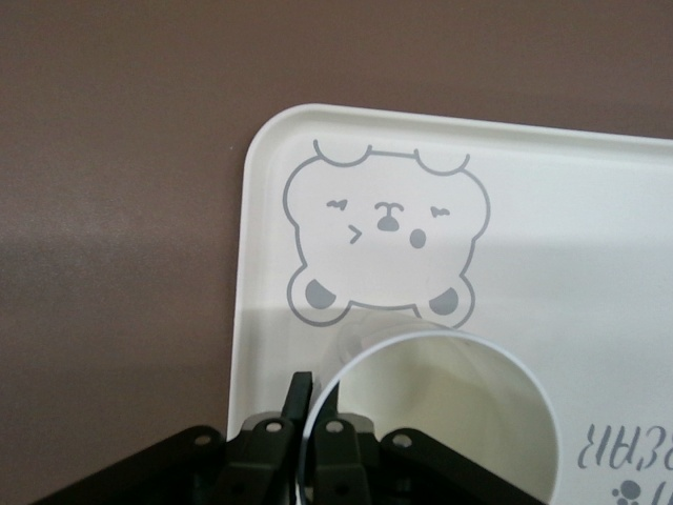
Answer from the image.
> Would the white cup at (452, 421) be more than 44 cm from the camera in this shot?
no
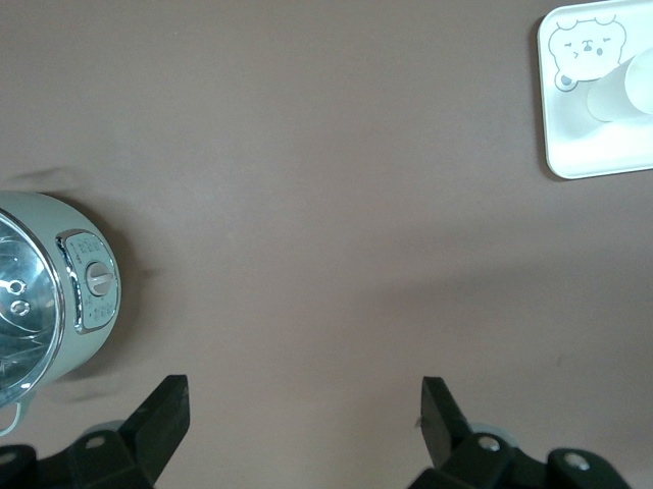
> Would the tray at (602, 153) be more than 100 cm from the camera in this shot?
no
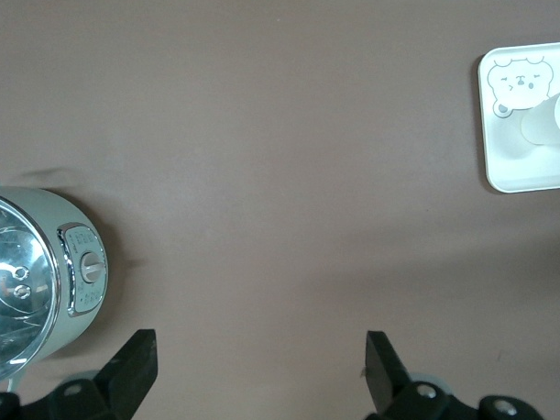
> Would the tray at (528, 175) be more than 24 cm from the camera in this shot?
yes
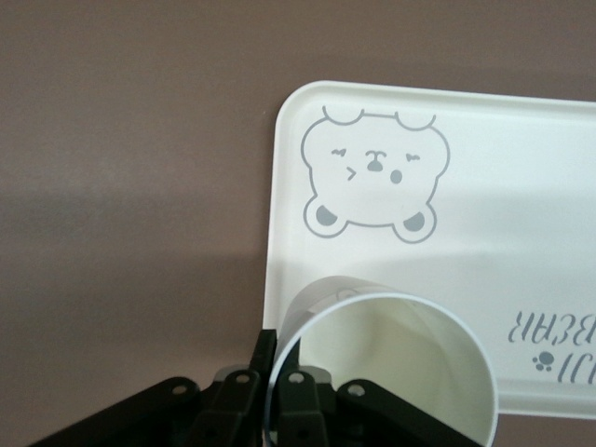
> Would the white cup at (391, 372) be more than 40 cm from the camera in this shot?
no
